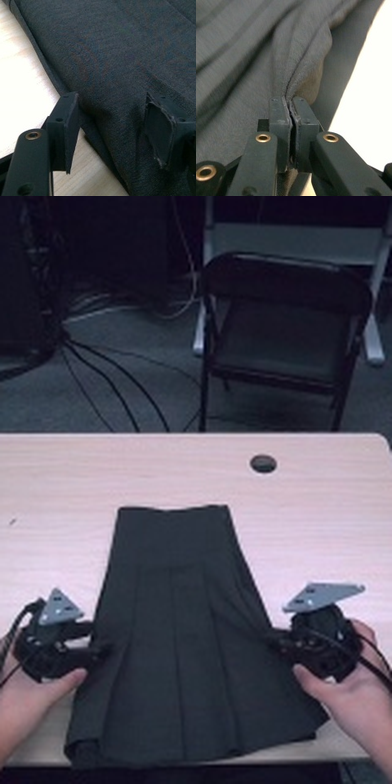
**Pixel (282,140) — depth? I need it in cm.**
7.8

**What's farther from the viewpoint: pixel (299,151) or pixel (371,88)?**
pixel (371,88)

**In this picture, how far from the camera is pixel (383,114)? I need it in cm.**
19.5

**Range to pixel (259,164)? I need it in cm.**
5.5

**For this image, determine the depth of pixel (354,118). I need it in cm.**
19.1

**Tell me the distance from the camera to pixel (287,148). I need it in cm.**
7.9

